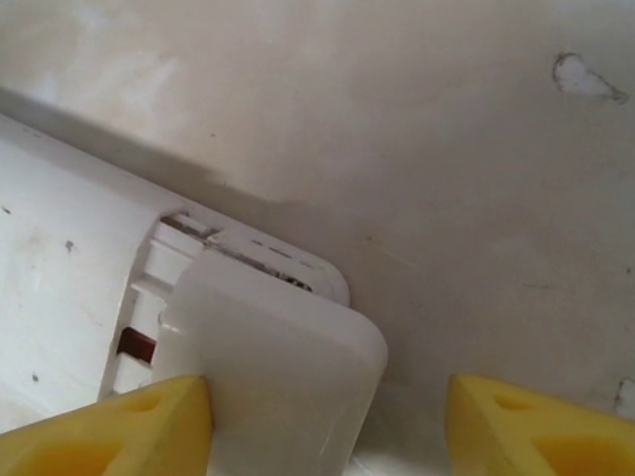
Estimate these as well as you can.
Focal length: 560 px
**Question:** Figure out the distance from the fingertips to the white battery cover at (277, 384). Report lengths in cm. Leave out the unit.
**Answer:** 1.1

